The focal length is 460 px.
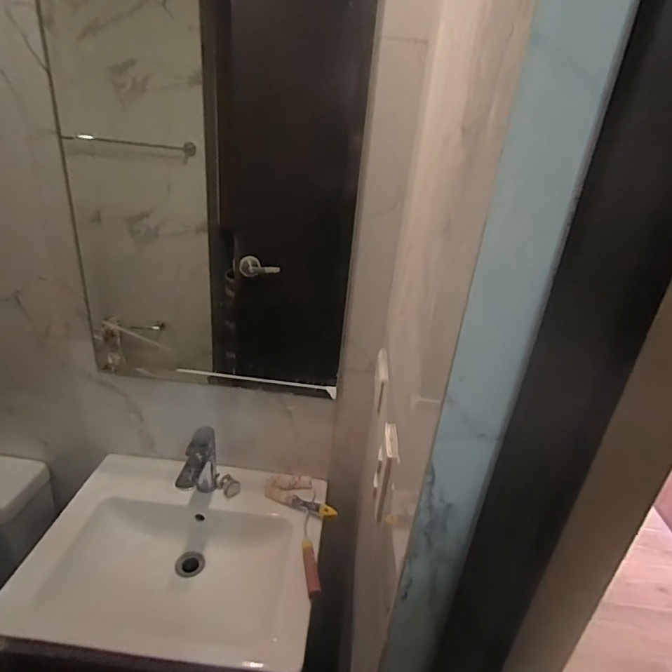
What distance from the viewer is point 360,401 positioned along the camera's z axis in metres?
1.008

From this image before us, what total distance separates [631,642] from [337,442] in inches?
63.74

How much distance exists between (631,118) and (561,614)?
0.385m

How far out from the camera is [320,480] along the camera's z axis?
112.5cm

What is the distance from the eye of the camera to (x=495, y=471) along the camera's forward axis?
1.199 ft

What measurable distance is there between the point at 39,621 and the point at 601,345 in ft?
3.472

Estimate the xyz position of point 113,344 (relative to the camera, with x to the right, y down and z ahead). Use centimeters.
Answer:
(-118.7, 4.7, 243.3)

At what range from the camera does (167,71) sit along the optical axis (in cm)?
188.6

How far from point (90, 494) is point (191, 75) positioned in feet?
5.598

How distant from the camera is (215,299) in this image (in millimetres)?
2490

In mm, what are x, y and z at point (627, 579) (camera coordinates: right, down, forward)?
(1327, 1110, 2078)

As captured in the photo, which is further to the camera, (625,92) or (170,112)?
(170,112)

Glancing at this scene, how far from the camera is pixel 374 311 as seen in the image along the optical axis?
37.21 inches

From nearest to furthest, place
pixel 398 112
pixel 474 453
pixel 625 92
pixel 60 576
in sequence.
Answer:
pixel 625 92 < pixel 474 453 < pixel 398 112 < pixel 60 576

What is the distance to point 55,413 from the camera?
1.278 m

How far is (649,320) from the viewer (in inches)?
10.73

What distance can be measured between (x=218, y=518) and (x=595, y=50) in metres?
1.079

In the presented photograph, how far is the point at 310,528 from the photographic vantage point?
3.301ft

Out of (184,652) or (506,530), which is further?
(184,652)

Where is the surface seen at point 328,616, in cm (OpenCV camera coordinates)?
(-1.8, 68.3, 111.0)

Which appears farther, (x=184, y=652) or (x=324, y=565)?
(x=324, y=565)

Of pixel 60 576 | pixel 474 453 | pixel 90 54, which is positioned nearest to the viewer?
pixel 474 453

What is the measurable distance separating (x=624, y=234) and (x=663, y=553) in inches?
99.48
